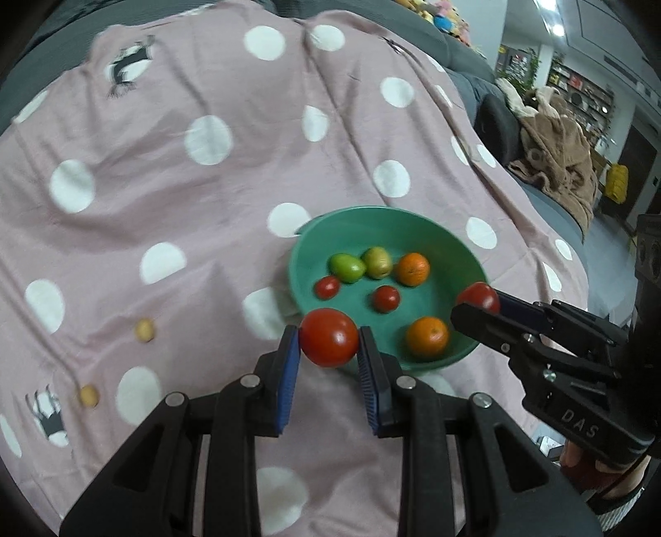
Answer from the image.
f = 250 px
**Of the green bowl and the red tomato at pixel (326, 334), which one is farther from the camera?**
green bowl

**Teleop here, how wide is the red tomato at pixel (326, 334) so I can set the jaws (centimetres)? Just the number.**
2.7

